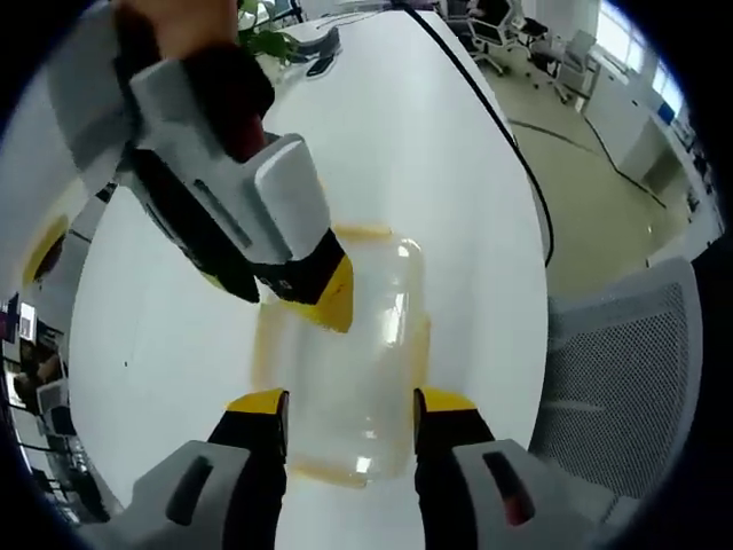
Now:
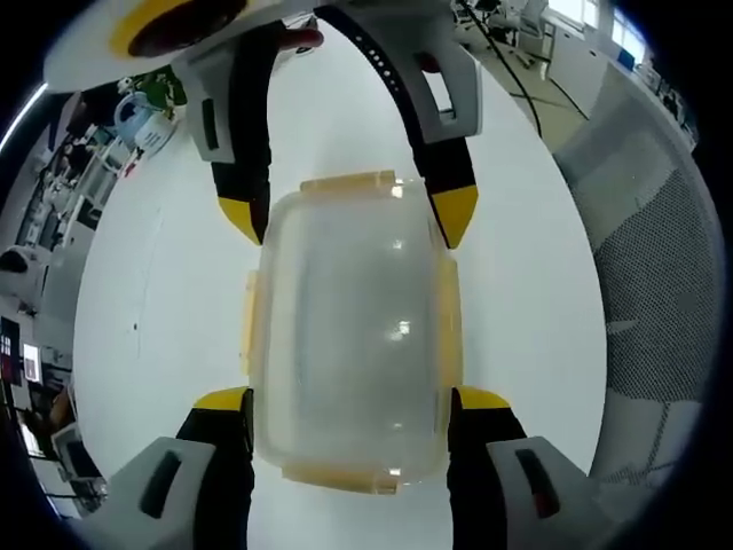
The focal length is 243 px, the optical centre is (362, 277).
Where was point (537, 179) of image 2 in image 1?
[511, 341]
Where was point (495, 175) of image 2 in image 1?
[459, 337]
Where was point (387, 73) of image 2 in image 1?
moved
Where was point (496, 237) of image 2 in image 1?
hidden
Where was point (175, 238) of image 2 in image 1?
[158, 300]
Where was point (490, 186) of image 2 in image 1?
[447, 351]
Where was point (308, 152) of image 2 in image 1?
hidden
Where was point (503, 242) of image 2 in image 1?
hidden
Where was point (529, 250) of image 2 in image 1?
hidden
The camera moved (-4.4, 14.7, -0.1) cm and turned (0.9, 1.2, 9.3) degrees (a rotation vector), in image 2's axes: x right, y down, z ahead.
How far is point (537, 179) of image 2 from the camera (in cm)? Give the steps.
Same point in image 1: (511, 341)
Lens distortion: too large to triangulate
Estimated depth ≈ 19.7 cm
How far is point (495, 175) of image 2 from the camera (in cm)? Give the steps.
Same point in image 1: (459, 337)
Lens distortion: too large to triangulate
Estimated depth ≈ 20.7 cm
